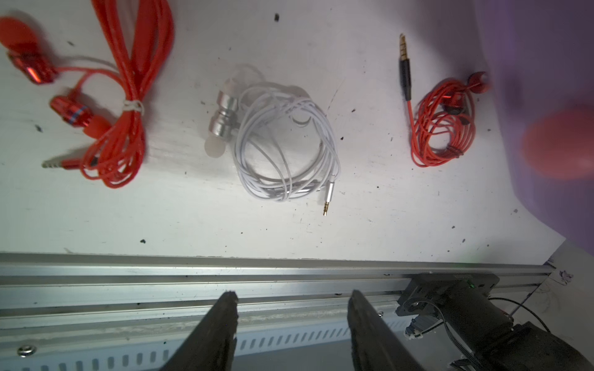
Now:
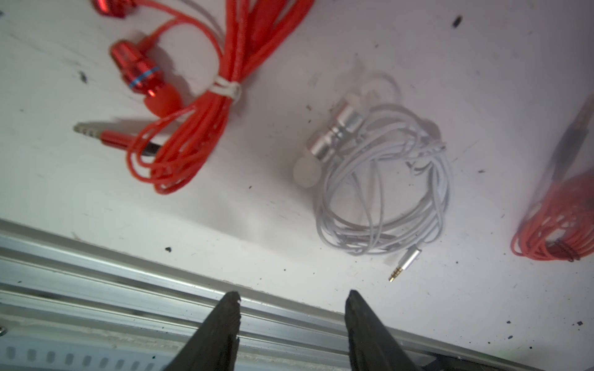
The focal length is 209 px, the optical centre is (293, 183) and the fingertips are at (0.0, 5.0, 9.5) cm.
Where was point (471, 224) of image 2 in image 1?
[369, 153]
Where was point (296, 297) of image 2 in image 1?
[262, 254]
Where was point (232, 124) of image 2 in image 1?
[153, 130]
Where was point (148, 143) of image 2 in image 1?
[93, 158]
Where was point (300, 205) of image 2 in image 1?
[229, 176]
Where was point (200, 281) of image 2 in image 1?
[179, 262]
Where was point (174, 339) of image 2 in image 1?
[176, 321]
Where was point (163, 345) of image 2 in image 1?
[169, 328]
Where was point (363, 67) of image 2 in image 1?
[227, 64]
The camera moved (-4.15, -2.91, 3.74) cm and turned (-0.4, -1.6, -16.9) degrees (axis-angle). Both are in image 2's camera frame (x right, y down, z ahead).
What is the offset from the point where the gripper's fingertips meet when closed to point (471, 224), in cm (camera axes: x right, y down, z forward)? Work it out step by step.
Match in image 1: (369, 153)
Lens distortion: small
Corrected for the turn = (369, 153) rotated by (0.4, 1.6, 16.9) degrees = (381, 176)
Parallax in x = 381 - 471 = -90 px
Pixels from centre = 381 - 293 = 88 px
Depth = (focal length · move right - pixels from centre · move ahead) / parallax = (209 · (-4.15) - 88 · 3.74) / (-90) = (-867.35 - 329.12) / (-90) = -1196.47 / (-90) = 13.3 cm
Right of the camera = (x - centre x) · depth / focal length = (471 - 293) · 13.3 / 209 = 11.3 cm
Down from the camera = (y - centre y) · depth / focal length = (224 - 183) · 13.3 / 209 = 2.6 cm
Offset = (right, down, depth) - fingertips = (11.3, 2.6, 13.3) - (0.0, 5.0, 9.5) = (11.3, -2.4, 3.8) cm
If I closed now, would that point be between the fingertips? no
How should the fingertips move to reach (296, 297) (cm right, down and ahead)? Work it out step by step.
Match in image 1: (262, 254)
Lens distortion: small
Corrected for the turn = (262, 254) rotated by (0.4, 1.6, 16.9) degrees = (249, 241)
Parallax in y = 241 - 297 = -56 px
Pixels from centre = 241 - 183 = 58 px
Depth = (focal length · move down - pixels from centre · move ahead) / parallax = (209 · (-2.91) - 58 · 3.74) / (-56) = (-608.19 - 216.92) / (-56) = -825.11 / (-56) = 14.7 cm
Right of the camera ≈ 0.2 cm
Down from the camera ≈ 7.6 cm
Offset = (right, down, depth) - fingertips = (0.2, 7.6, 14.7) - (0.0, 5.0, 9.5) = (0.2, 2.6, 5.2) cm
If I closed now, would that point be between the fingertips? no
